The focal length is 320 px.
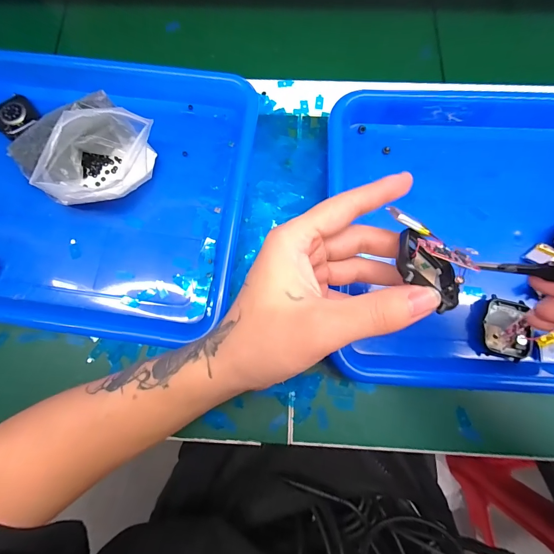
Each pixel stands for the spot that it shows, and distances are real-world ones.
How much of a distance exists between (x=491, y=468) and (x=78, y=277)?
0.985 metres

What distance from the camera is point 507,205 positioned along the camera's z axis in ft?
0.965

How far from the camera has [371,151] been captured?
11.64 inches

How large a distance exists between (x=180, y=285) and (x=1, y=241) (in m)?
0.178

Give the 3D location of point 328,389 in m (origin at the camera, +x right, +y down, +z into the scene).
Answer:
(0.043, 0.093, 0.275)

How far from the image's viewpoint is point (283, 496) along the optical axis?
0.342 metres

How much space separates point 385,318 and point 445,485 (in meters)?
1.002

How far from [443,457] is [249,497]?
787 millimetres

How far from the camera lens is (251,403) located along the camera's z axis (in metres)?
0.271

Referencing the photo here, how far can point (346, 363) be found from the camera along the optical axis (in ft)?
0.806

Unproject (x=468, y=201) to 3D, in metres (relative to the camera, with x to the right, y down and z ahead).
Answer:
(0.174, -0.070, 0.294)

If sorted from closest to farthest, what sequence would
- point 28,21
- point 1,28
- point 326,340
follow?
point 326,340 → point 1,28 → point 28,21

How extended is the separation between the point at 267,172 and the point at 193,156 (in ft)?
0.242

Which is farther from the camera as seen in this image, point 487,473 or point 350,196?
point 487,473

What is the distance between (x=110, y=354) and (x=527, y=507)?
898mm

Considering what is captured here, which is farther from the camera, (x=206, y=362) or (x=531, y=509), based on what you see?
(x=531, y=509)

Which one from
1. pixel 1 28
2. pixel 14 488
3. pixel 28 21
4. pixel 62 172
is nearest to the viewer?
pixel 14 488

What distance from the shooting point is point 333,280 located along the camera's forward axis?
208 millimetres

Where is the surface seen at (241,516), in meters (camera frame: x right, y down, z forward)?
(-0.039, 0.248, 0.347)

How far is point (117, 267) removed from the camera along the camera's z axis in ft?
0.934

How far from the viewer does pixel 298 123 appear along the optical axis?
1.015ft

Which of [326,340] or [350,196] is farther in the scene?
[350,196]

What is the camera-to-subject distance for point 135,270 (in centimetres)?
28.4
